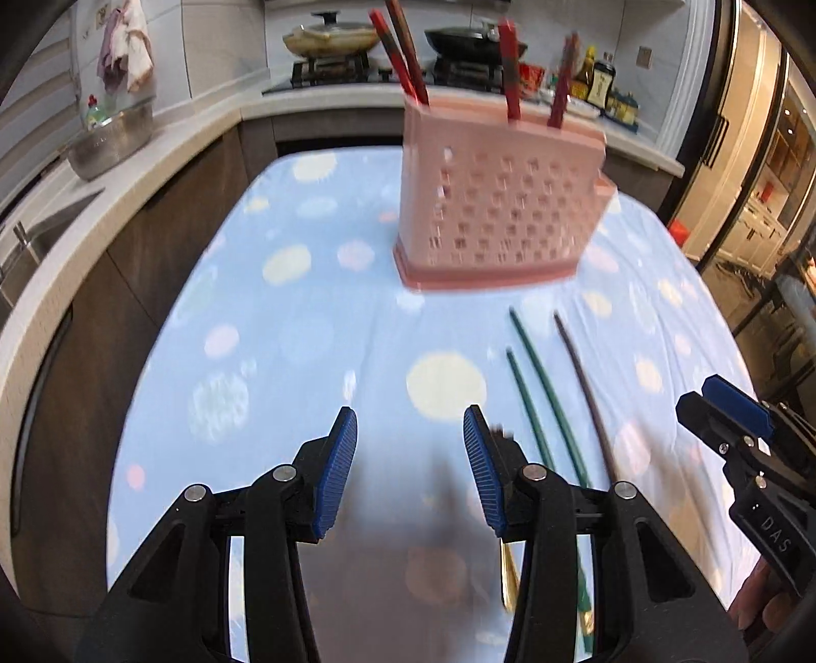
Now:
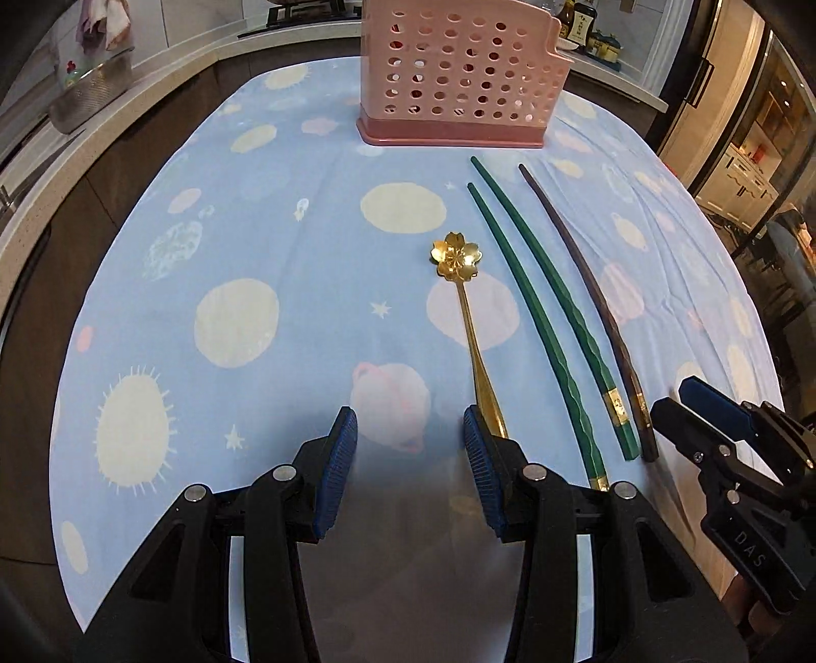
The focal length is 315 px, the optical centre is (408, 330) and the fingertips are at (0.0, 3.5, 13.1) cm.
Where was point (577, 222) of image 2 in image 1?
[602, 378]
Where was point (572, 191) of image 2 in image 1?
[600, 336]
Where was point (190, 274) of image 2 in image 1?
[245, 444]
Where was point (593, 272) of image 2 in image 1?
[610, 437]
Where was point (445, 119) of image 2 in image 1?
[487, 266]
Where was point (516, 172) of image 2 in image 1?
[551, 323]
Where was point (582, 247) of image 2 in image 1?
[603, 410]
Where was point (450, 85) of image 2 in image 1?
[495, 231]
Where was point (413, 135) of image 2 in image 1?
[453, 280]
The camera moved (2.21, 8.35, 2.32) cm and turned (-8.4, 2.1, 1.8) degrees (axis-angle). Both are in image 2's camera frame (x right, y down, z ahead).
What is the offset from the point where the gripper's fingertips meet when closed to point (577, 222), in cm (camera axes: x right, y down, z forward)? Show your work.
Match in image 1: (602, 378)
Lens distortion: too large to triangulate
Depth by eye ≈ 20.3 cm
Right of the camera ≈ 12.8 cm
Down from the camera ≈ -8.2 cm
From the fingertips = (right, down, depth) − fingertips = (12.8, -8.2, 20.3) − (0.0, 3.5, 13.1) = (12.8, -11.7, 7.2) cm
Between the fingers? no
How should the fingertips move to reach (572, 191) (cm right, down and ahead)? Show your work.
Match in image 1: (600, 336)
Lens distortion: too large to triangulate
Depth by eye ≈ 22.4 cm
Right of the camera ≈ 14.1 cm
Down from the camera ≈ -12.0 cm
From the fingertips = (right, down, depth) − fingertips = (14.1, -12.0, 22.4) − (0.0, 3.5, 13.1) = (14.1, -15.5, 9.3) cm
Between the fingers? no
